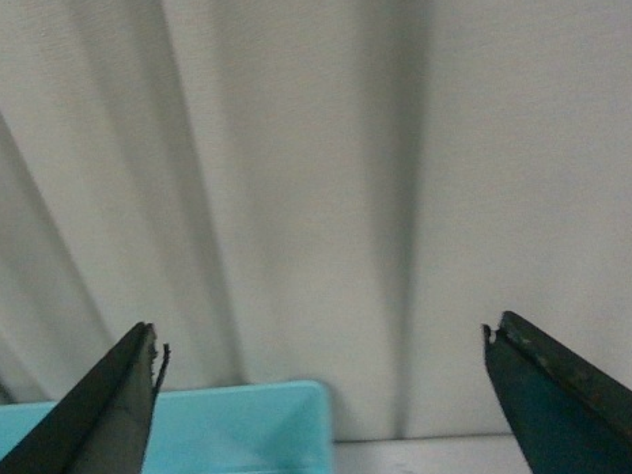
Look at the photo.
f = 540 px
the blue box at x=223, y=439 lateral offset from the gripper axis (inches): left by 1.3
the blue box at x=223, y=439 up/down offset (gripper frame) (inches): down by 11.4
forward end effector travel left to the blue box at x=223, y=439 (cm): 19.1
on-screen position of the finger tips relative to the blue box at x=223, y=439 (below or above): above
